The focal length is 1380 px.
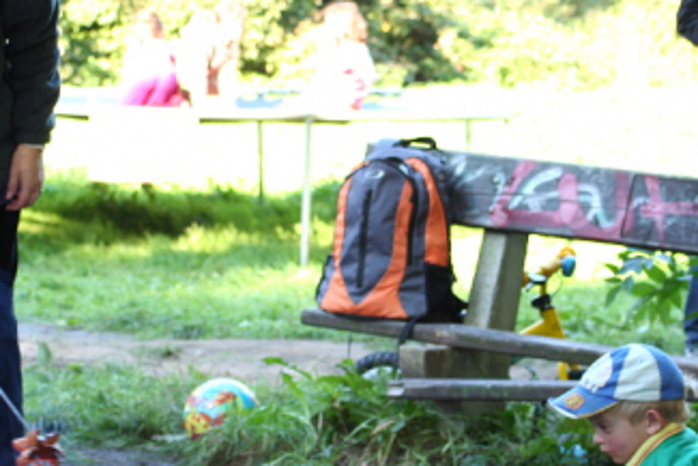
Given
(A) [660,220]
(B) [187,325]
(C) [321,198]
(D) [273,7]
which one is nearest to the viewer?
(A) [660,220]

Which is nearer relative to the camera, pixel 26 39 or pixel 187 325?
pixel 26 39

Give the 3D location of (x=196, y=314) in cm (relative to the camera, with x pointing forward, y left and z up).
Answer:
(817, 91, -48)

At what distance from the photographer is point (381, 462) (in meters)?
4.99

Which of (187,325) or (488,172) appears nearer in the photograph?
(488,172)

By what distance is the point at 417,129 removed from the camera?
45.9 feet

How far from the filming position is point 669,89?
19.0 m

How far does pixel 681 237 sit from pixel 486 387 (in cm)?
87

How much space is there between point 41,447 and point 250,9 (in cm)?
1717

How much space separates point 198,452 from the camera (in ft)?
17.4

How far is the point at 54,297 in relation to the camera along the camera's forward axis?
8664mm

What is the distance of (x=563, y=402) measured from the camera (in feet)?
10.7

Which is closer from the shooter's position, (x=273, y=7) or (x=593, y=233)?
(x=593, y=233)

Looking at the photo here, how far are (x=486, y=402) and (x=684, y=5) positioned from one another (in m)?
2.04

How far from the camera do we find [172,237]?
37.0 ft

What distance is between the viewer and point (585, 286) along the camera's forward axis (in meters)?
9.18

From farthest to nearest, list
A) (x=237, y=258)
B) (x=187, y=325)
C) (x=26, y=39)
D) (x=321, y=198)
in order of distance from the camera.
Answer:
1. (x=321, y=198)
2. (x=237, y=258)
3. (x=187, y=325)
4. (x=26, y=39)

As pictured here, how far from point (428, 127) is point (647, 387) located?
11869 mm

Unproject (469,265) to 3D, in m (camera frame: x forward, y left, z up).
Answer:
(10.02, -0.86, -0.23)

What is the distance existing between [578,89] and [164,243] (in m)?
11.5

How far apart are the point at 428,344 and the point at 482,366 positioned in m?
0.25

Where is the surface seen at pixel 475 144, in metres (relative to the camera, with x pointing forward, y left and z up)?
(15.34, -1.39, 0.97)

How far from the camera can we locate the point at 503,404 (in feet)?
16.8
